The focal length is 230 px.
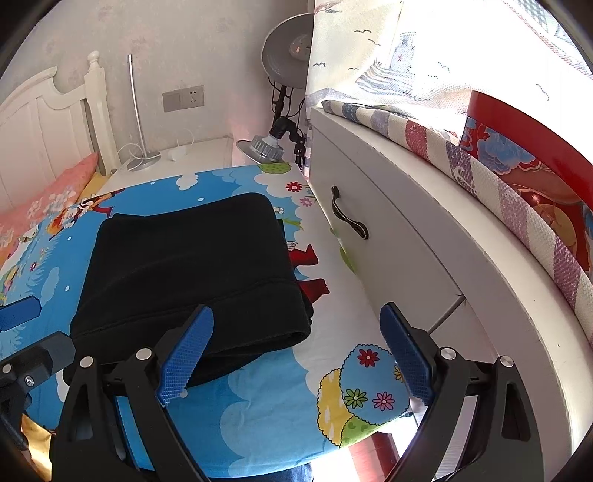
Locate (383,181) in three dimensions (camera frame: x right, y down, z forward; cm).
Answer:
(8.9, -6.8, 22.0)

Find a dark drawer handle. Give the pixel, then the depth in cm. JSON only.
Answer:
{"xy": [348, 219], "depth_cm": 29.9}

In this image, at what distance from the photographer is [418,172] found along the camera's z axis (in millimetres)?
184

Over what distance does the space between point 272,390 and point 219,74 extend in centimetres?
94.9

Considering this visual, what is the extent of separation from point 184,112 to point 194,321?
930 millimetres

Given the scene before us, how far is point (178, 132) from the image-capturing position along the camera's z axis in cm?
76.0

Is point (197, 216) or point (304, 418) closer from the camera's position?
point (304, 418)

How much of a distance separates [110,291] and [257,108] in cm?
84.4

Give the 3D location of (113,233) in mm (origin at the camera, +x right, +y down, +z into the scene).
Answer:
(-281, -20, 264)

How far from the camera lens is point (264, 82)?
2.322 ft

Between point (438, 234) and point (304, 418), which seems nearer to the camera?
point (438, 234)

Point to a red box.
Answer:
(519, 148)

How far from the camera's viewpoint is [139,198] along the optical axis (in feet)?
1.447

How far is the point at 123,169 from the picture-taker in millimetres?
664

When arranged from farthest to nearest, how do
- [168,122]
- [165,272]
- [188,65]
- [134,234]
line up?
1. [168,122]
2. [188,65]
3. [134,234]
4. [165,272]

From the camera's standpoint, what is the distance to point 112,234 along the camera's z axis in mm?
262

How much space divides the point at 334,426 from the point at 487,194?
0.257 m

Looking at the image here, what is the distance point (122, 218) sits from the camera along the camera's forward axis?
0.282 meters

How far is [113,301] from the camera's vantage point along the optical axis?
183 mm

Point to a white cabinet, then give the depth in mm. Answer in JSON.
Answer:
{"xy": [389, 259], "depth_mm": 237}

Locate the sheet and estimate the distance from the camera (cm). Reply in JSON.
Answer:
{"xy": [259, 408], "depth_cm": 18.6}
